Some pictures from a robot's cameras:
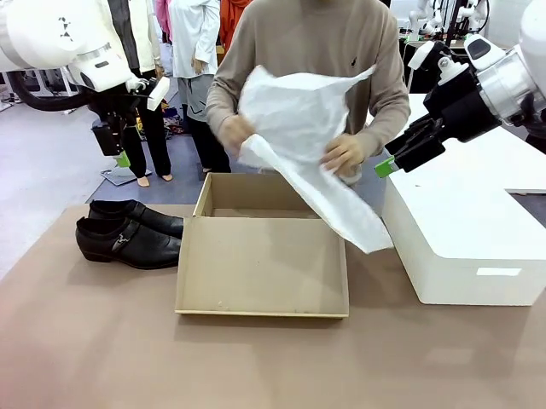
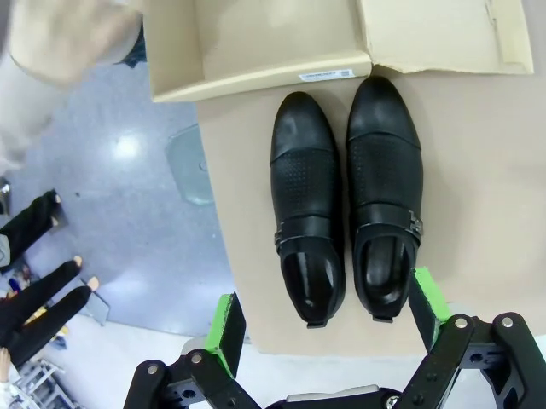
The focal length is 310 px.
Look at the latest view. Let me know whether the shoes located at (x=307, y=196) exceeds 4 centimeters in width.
Yes.
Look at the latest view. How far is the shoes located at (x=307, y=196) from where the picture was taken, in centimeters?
Approximately 33.1 centimeters.
